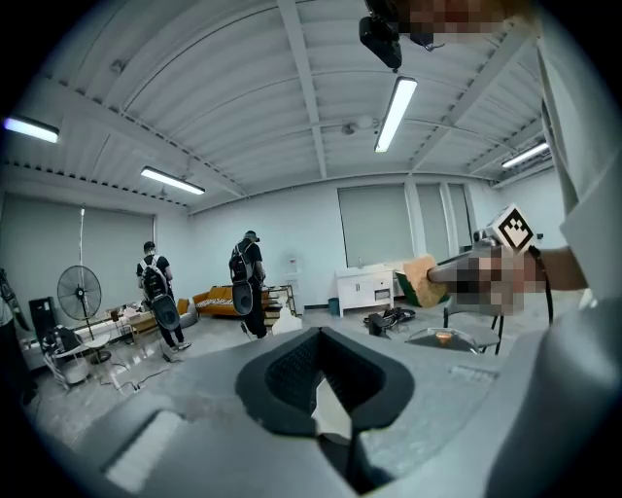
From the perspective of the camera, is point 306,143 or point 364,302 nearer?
point 306,143

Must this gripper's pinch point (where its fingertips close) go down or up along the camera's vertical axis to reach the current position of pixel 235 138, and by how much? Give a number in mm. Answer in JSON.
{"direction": "up", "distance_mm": 1617}

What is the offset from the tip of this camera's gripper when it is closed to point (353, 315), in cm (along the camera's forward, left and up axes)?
(241.4, -70.2, -109.1)

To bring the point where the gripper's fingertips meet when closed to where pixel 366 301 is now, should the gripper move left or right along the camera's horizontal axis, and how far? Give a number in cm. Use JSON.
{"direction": "right", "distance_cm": 91.1}

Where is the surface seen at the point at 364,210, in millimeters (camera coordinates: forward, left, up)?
(2961, -1073, 913)

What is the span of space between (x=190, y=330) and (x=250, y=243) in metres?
2.21

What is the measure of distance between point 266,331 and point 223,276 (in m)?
2.01

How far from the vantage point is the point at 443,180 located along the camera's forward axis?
2530 millimetres

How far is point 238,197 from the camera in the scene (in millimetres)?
3003

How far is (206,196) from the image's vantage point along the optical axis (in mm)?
2977

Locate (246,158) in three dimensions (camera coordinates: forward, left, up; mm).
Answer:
(2017, 1113, 1559)

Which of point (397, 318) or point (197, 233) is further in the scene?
point (197, 233)

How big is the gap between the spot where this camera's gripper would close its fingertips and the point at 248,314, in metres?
2.26

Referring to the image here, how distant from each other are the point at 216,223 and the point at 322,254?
2.78m

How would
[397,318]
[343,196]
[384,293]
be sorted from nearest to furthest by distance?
1. [397,318]
2. [384,293]
3. [343,196]

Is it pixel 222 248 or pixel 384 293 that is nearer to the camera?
pixel 384 293

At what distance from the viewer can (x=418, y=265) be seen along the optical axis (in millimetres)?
236

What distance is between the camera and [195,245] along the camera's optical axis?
132.00 inches

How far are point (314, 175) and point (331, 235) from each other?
1.28 m

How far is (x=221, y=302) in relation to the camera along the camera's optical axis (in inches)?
108.83

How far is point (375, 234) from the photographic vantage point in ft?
9.70

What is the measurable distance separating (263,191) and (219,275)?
2341 millimetres

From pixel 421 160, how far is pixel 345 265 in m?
2.54

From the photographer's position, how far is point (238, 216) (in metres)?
3.19

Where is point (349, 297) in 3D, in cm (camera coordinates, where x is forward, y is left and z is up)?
(247.3, -61.0, -76.9)

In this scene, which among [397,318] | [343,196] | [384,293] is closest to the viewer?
[397,318]

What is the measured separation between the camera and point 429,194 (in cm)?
269.3
